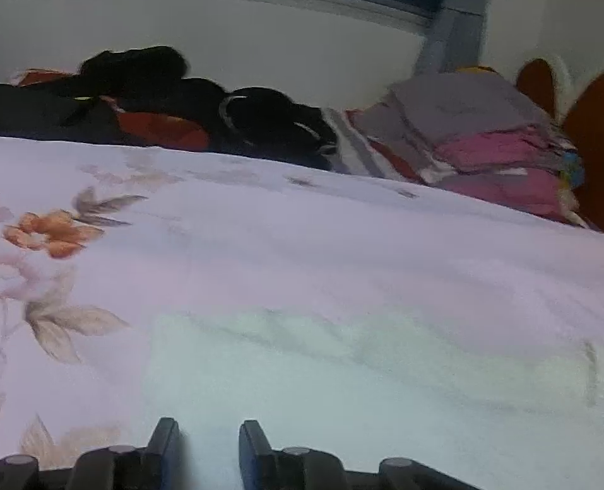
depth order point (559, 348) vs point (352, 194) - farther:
point (352, 194)
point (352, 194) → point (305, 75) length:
59.9 in
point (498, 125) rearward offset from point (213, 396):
44.7 in
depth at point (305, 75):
70.7 in
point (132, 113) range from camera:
41.0 in
